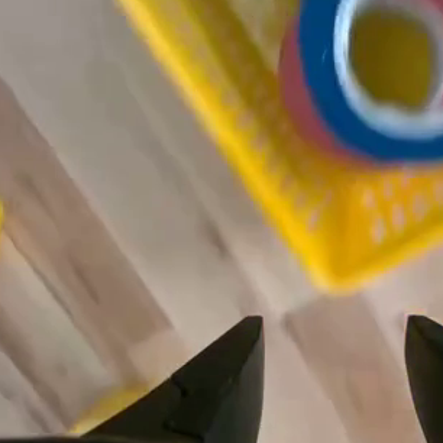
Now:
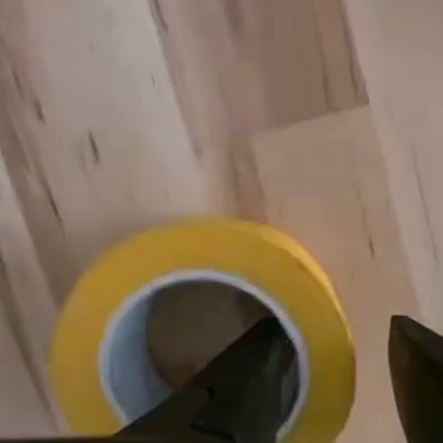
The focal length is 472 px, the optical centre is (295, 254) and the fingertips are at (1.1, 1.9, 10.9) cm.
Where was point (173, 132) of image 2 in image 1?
[90, 357]
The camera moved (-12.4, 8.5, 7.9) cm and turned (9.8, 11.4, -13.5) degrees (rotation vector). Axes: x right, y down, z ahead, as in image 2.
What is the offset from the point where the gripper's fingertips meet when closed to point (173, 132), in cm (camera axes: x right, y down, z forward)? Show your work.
In image 1: (90, 357)
Lens distortion: small
Without the rotation = (90, 357) rotated by (-9.8, -11.4, 13.5) degrees = (-81, 391)
Parallax in y = 391 - 132 = 259 px
Pixels from centre = 391 - 254 = 137 px
Depth = (focal length * move down - pixels from centre * move ahead) / parallax = (472 * 8.5 - 137 * 7.9) / 259 = (4012 - 1082.3) / 259 = 2929.7 / 259 = 11.3 cm
Right of the camera = (x - centre x) * depth / focal length = (173 - 295) * 11.3 / 472 = -2.9 cm
Down from the camera = (y - centre y) * depth / focal length = (132 - 254) * 11.3 / 472 = -2.9 cm
Offset = (right, down, depth) - fingertips = (-2.9, -2.9, 11.3) - (1.1, 1.9, 10.9) = (-4.0, -4.8, 0.4) cm
Would the fingertips close on that exact spot? no
